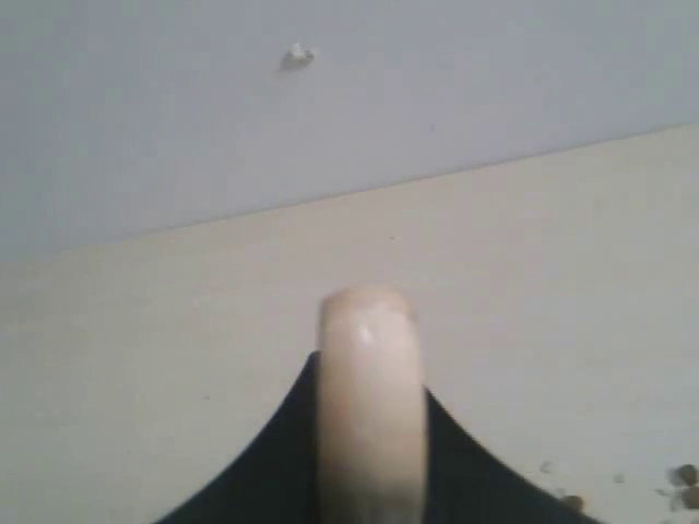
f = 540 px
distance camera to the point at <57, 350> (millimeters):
408
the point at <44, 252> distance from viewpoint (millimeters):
544
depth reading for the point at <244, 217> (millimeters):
488
